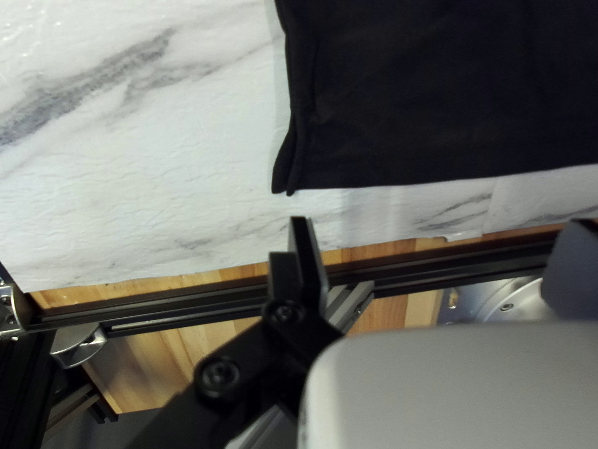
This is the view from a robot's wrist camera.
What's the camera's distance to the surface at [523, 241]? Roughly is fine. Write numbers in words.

thirty-two centimetres

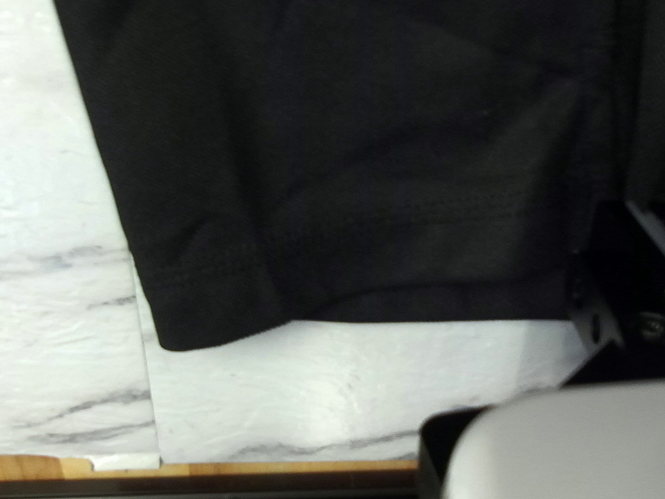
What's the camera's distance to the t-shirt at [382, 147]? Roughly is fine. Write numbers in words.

seventeen centimetres

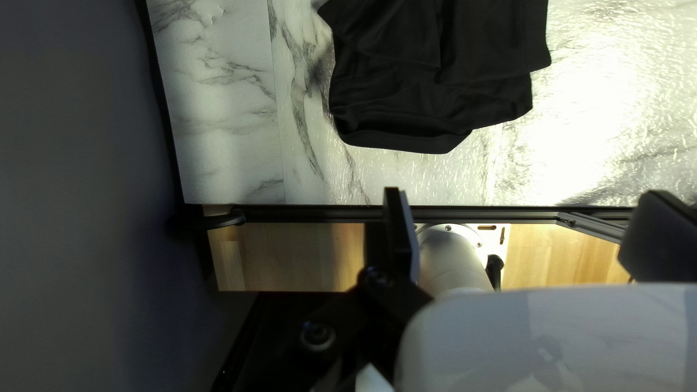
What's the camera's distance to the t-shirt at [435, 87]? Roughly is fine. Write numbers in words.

fifty centimetres

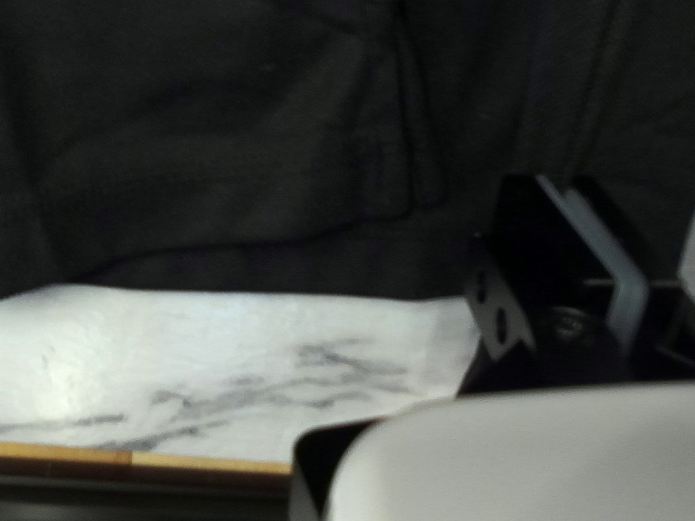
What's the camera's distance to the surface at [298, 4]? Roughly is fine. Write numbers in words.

nineteen centimetres

